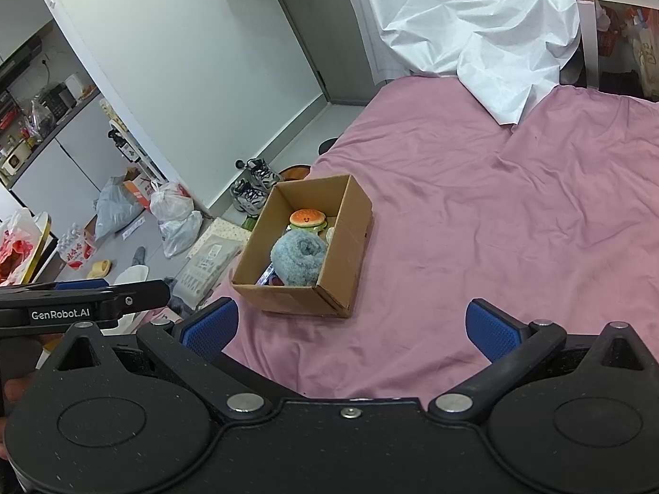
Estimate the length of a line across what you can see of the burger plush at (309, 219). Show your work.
Real size ≈ 6.5 cm
Edge pixels: (289, 216), (326, 222)
Apparent size = √((326 - 289)² + (222 - 216)²) = 37 px
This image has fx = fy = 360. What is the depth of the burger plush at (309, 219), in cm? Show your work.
Depth = focal length × real size / apparent size = 360 × 6.5 / 37 = 63.2 cm
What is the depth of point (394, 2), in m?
0.819
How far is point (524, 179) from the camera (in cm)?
51.0
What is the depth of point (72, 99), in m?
1.902
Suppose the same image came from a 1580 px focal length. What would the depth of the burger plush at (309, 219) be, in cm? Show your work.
Depth = focal length × real size / apparent size = 1580 × 6.5 / 37 = 277.6 cm
